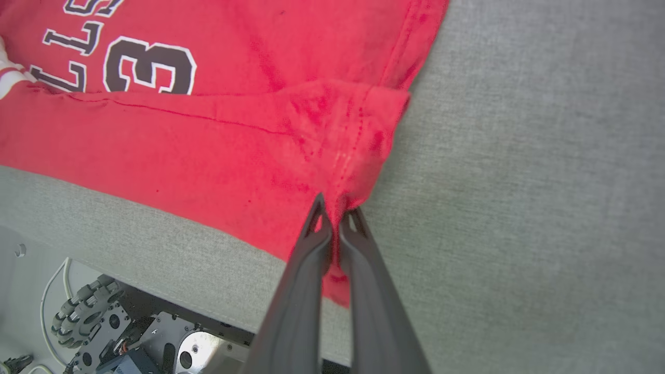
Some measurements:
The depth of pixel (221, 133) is 0.15 meters.
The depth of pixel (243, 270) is 0.16 meters.
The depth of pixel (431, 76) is 0.13 meters.
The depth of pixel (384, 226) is 0.14 meters.
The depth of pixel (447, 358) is 0.14 meters.
